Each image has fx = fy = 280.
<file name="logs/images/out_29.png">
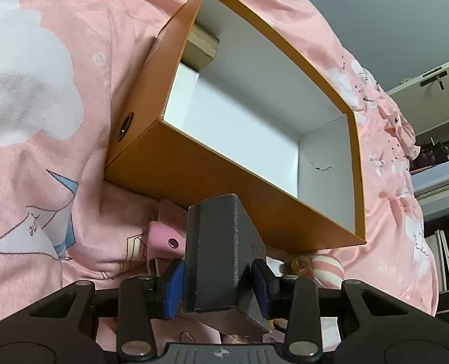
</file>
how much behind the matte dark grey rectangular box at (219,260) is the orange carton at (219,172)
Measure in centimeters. 7.1 cm
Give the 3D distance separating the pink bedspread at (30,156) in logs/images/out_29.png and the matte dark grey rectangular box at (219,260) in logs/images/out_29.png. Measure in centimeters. 11.8 cm
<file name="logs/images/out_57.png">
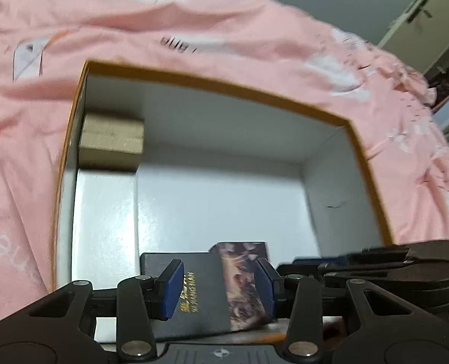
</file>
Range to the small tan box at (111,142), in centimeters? 23.7 cm
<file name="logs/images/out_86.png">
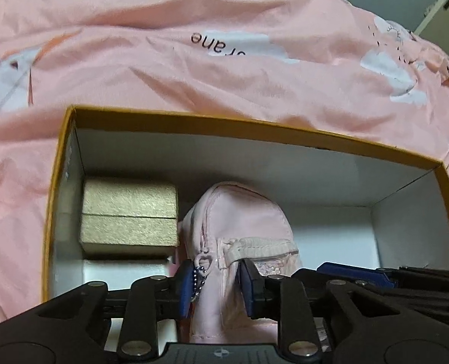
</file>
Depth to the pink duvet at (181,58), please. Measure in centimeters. 29.5 cm
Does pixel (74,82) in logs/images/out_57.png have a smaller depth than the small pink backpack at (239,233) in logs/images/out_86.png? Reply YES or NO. NO
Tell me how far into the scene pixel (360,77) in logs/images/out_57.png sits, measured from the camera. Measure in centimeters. 75.7 cm
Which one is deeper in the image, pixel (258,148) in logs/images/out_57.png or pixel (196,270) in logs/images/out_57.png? pixel (258,148) in logs/images/out_57.png
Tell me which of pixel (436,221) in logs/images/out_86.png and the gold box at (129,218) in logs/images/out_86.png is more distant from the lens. pixel (436,221) in logs/images/out_86.png
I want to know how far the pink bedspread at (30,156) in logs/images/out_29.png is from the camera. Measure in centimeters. 13.0 cm
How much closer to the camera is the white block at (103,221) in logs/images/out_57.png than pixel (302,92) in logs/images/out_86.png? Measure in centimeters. 8.6 cm
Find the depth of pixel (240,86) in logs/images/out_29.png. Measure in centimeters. 40.4 cm
